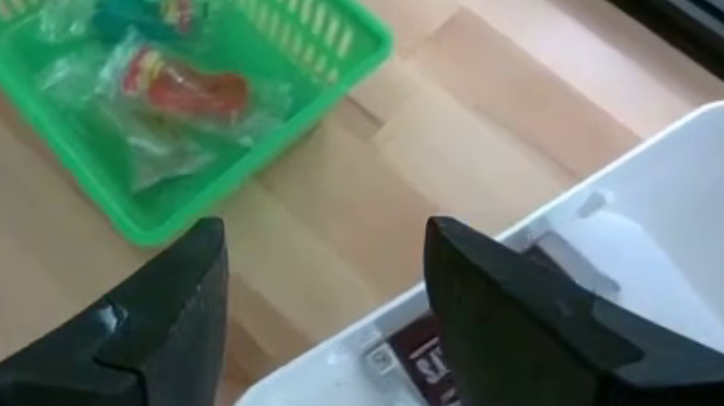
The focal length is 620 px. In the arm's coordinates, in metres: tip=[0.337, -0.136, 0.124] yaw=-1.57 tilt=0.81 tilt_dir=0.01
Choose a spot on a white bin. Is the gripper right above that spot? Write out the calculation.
White bin: at (667, 264)
Spot straight below the gripper: (318, 351)
Gap right in the image ≈ 0.137 m
Gap up in the image ≈ 0.032 m
Image right, in the arm's axes = (cos(yaw), sin(yaw)) = (cos(-1.57), sin(-1.57)) = (0.001, -1.000)
Image up, in the arm's axes = (-sin(yaw), cos(yaw)) = (1.000, 0.001)
Move = gap right · image right + gap up · image up = 0.137 · (0.001, -1.000) + 0.032 · (1.000, 0.001) = (0.032, -0.137) m
Goal = tip + move = (0.337, -0.136) + (0.032, -0.137) = (0.369, -0.273) m
Distance to move = √(0.032² + (-0.137)²) = 0.141 m
Lined up (within 0.02 m)? 0.141 ≥ 0.02, so no
